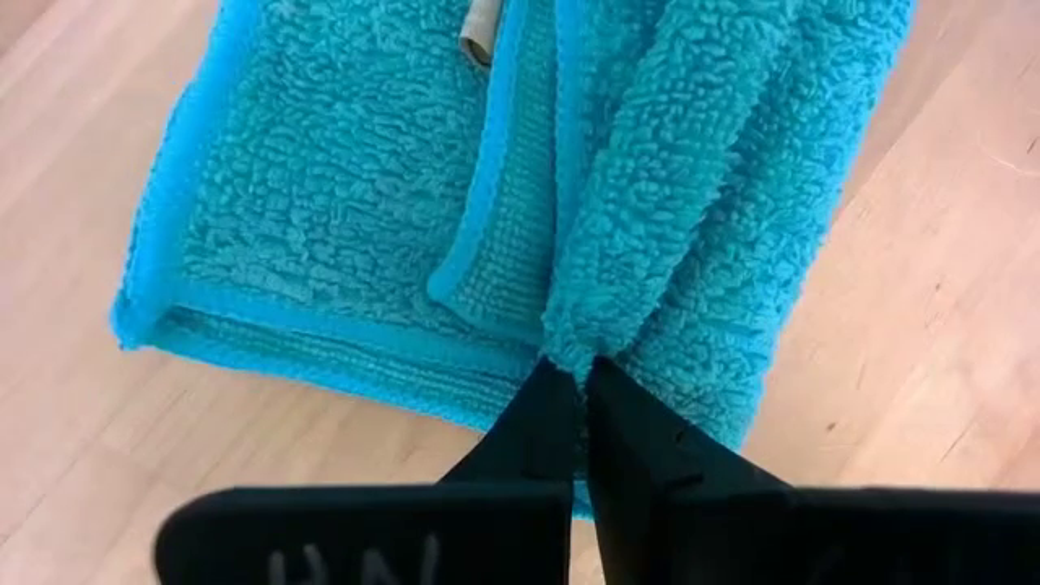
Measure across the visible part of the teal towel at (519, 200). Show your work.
Real span ≈ 10.9 cm
Edges: (154, 173), (826, 224)
Span in the image = √((826 − 154)² + (224 − 173)²) = 674 px
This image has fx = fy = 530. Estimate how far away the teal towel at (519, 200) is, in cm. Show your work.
Depth = focal length × real span / span in the image = 530 × 10.9 / 674 = 8.6 cm
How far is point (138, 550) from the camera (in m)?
0.089
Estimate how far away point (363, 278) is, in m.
0.086
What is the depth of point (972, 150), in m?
0.114
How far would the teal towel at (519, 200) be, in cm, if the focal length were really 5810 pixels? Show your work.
Depth = focal length × real span / span in the image = 5810 × 10.9 / 674 = 94.0 cm
